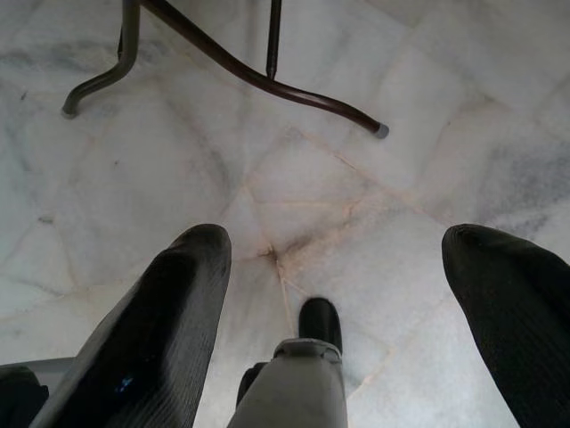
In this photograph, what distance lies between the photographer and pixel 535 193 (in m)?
0.638

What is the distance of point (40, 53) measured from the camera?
2.745 ft

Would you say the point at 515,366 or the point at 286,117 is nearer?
the point at 515,366

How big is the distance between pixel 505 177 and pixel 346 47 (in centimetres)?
39.0

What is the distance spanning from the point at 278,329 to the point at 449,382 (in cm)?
29.9

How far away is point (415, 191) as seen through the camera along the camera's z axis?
656 mm

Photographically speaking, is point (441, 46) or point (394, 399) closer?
point (394, 399)

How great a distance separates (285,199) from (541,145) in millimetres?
479

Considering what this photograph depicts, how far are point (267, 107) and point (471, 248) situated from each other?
2.190 ft

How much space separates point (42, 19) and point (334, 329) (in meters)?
0.965

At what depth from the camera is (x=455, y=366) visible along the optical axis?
1.973ft

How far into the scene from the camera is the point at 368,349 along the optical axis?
2.029 ft

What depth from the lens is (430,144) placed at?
0.669m

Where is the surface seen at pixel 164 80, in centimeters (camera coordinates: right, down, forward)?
(-25.8, -28.1, 76.0)

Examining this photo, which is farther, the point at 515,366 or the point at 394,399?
the point at 394,399

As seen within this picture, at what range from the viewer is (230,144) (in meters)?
0.708

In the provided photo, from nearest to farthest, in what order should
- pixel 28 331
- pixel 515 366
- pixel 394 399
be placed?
pixel 515 366 < pixel 394 399 < pixel 28 331

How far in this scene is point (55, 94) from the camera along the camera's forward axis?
807 mm

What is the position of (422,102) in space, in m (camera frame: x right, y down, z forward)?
(0.262, -0.210, 0.685)

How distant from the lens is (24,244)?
2.384 ft

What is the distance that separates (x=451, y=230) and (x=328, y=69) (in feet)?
2.219

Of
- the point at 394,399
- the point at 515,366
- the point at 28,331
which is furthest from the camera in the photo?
the point at 28,331

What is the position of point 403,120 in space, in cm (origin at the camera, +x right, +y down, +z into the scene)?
(22.5, -17.5, 68.1)
